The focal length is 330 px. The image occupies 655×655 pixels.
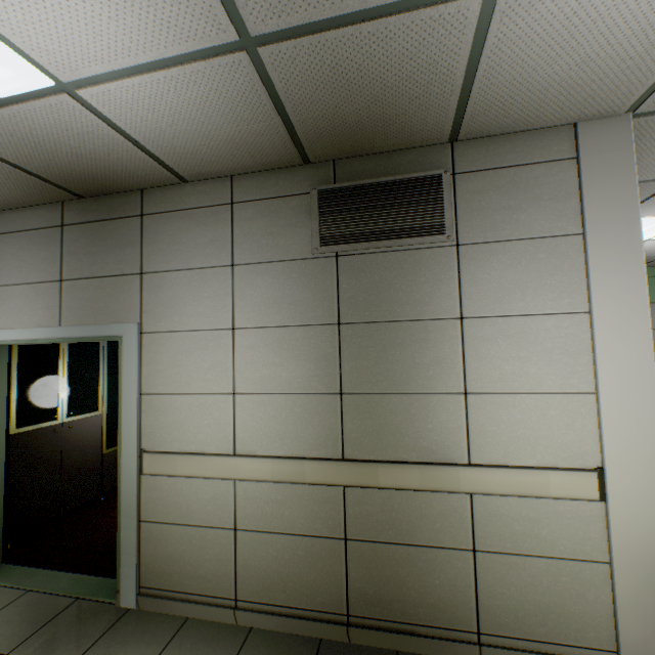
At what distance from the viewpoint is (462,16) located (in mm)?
1357

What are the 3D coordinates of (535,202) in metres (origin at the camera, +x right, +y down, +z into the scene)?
(1.33, -0.80, 2.09)

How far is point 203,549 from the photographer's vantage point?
2.44 m

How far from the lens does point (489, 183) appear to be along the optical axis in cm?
216

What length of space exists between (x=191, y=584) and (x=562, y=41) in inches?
155

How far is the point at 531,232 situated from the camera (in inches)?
82.1

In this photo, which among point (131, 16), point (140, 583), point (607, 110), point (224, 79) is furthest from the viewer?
point (140, 583)

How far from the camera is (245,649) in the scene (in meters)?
2.13

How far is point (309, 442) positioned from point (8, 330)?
2891 mm

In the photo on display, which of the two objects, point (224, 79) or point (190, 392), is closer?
point (224, 79)

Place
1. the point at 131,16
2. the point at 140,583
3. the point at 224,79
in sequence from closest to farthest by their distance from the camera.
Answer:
the point at 131,16, the point at 224,79, the point at 140,583

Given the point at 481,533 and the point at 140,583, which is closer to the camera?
the point at 481,533

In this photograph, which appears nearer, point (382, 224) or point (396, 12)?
point (396, 12)

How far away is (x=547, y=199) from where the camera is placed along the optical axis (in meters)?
2.08

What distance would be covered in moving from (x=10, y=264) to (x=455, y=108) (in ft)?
12.7

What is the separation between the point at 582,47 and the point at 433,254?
1.16 metres

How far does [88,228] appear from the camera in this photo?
111 inches

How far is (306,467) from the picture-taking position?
225 cm

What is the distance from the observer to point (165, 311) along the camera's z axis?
2.62 meters

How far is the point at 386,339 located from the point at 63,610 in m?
3.20

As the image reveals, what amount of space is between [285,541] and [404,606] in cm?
87

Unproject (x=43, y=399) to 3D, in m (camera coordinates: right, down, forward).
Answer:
(-3.21, 0.82, 3.71)

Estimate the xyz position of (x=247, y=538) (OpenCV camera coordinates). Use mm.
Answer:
(-581, 1529, 2369)
